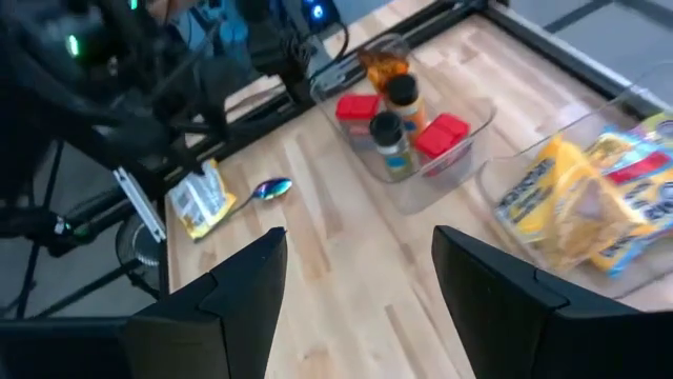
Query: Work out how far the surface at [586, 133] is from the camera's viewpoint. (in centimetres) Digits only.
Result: 45.6
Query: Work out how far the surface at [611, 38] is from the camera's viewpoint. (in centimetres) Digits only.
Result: 154.0
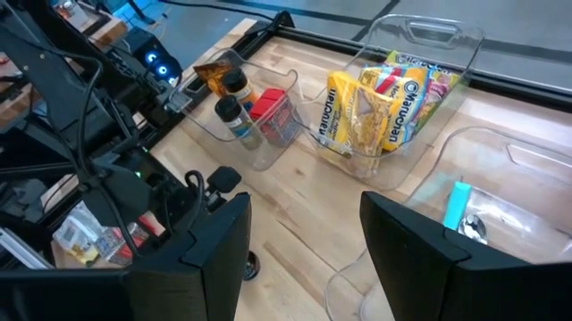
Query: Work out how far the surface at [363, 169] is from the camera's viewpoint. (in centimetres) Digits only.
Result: 42.0
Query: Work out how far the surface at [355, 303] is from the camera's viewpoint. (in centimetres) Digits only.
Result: 35.1
